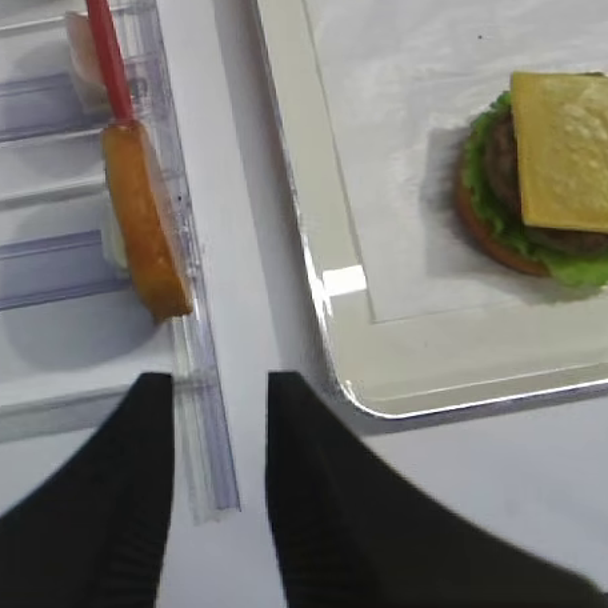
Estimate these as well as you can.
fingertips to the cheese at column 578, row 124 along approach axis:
217 mm
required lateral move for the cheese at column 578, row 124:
Right
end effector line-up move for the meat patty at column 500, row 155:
Right by 140 mm, up by 5 mm
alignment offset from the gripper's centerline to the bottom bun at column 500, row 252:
Right by 148 mm, down by 46 mm
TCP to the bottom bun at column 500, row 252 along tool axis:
214 mm
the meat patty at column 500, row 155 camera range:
320 mm
